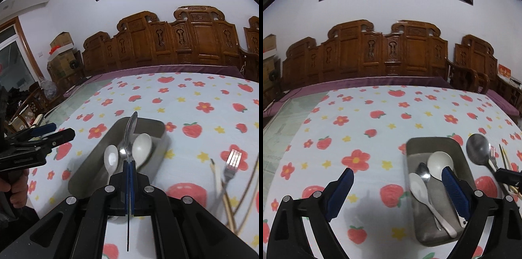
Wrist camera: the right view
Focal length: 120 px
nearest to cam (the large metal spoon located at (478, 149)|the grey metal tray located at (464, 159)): the large metal spoon
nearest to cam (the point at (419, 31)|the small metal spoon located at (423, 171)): the small metal spoon located at (423, 171)
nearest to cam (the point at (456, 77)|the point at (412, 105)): the point at (412, 105)
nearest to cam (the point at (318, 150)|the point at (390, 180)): the point at (390, 180)
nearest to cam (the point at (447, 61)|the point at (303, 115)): the point at (303, 115)
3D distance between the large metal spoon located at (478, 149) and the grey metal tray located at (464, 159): 7.7 centimeters
